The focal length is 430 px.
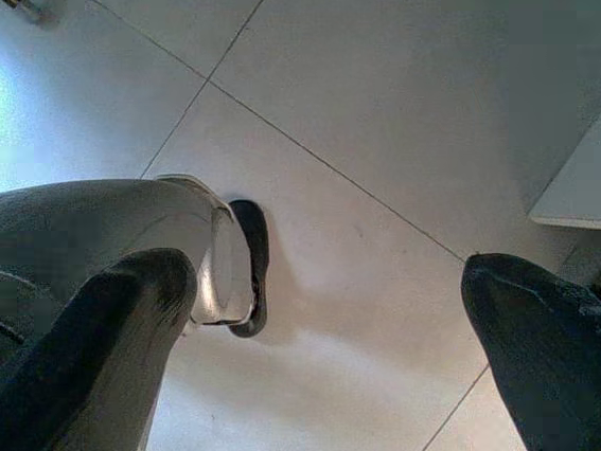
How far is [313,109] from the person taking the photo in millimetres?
598

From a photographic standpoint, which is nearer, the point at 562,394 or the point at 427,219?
the point at 562,394

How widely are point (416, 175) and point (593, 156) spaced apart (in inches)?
9.12

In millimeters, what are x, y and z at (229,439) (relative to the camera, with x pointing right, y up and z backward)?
(-105, -317, -635)

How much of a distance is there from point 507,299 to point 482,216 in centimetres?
57.8

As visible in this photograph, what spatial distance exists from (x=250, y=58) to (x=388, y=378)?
19.55 inches

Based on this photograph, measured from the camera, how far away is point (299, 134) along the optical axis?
1.971 feet

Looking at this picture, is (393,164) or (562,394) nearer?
(562,394)

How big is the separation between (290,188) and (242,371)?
10.78 inches

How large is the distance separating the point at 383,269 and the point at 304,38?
1.117ft

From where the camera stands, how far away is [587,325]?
6.4 cm

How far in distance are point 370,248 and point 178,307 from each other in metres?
0.533

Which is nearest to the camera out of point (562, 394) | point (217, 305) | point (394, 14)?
point (562, 394)

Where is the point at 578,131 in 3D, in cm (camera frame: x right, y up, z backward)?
(39.7, 13.4, -60.8)

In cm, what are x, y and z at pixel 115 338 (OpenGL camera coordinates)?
(-2.8, -1.7, -6.5)

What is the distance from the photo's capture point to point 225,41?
0.591 meters

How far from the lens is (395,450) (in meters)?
0.636

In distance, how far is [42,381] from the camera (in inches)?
2.28

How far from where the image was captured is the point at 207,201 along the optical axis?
31.5 cm

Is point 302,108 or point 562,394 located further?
point 302,108

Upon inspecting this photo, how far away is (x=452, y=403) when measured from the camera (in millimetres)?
631

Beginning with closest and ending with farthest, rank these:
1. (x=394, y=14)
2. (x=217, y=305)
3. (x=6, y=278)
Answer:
(x=6, y=278) → (x=217, y=305) → (x=394, y=14)

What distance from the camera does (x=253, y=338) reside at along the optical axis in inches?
24.52
